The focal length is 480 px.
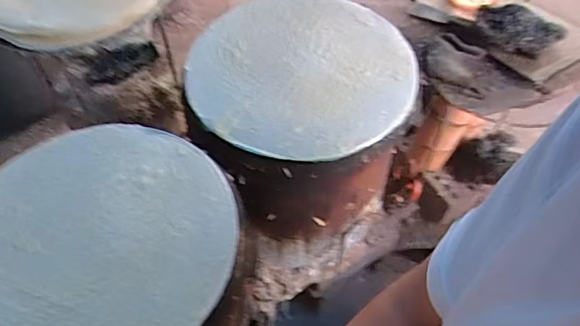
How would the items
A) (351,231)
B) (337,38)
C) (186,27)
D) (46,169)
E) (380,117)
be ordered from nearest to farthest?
(46,169) → (380,117) → (337,38) → (351,231) → (186,27)

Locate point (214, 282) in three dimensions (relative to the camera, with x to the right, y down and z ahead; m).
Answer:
(-0.088, 0.139, 0.547)

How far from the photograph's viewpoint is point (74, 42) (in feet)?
2.771

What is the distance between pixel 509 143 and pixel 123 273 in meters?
0.994

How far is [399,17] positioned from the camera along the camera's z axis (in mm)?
1055

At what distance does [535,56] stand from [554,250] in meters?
0.832

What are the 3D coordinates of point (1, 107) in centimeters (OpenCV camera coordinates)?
(-112.8, -21.8, 181.7)

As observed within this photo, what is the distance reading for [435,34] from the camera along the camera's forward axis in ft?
3.311

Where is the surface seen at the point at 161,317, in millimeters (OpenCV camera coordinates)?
(-143, 172, 519)

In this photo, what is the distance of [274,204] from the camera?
0.827 metres

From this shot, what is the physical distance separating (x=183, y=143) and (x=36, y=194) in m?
0.210

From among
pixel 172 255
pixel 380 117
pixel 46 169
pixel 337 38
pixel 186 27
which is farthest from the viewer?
pixel 186 27

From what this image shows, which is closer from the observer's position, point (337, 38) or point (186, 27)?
point (337, 38)

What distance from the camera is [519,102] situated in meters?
0.924

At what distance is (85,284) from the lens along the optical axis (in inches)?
21.28

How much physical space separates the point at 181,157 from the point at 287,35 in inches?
12.58

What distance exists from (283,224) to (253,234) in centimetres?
9.6

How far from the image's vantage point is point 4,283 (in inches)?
21.52

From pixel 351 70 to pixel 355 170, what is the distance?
167mm

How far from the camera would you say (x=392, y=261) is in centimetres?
148.7

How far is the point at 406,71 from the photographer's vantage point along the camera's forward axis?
0.797 m

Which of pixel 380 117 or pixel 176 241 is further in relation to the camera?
pixel 380 117

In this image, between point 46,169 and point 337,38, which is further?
point 337,38
